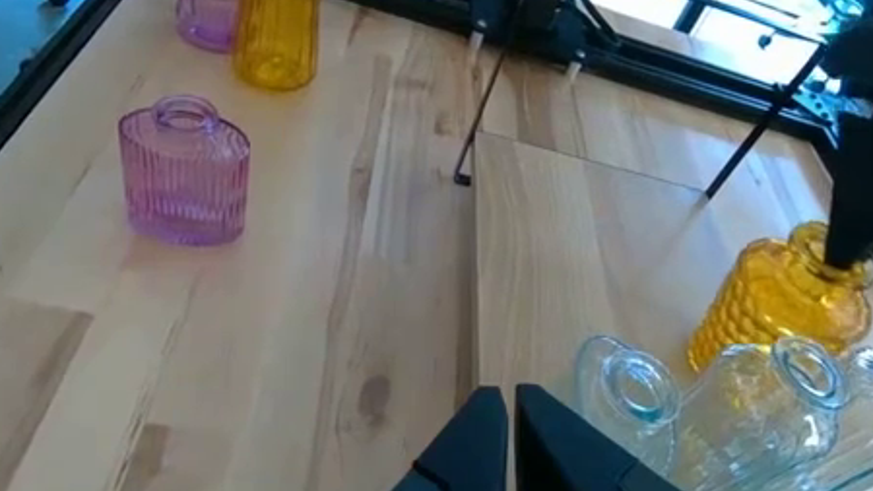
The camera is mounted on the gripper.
Operator: Which direction, right or left, gets the ribbed pink vase at pixel (185,146) over to the small amber vase at pixel (788,295)?
Robot: right
Operator: To be placed on the ribbed pink vase at pixel (185,146), does the small amber vase at pixel (788,295) have to go down or up in the frame?
Robot: up
Operator: In the robot's view, is the ribbed pink vase at pixel (185,146) wider than 9.1 centimetres?
Robot: nope
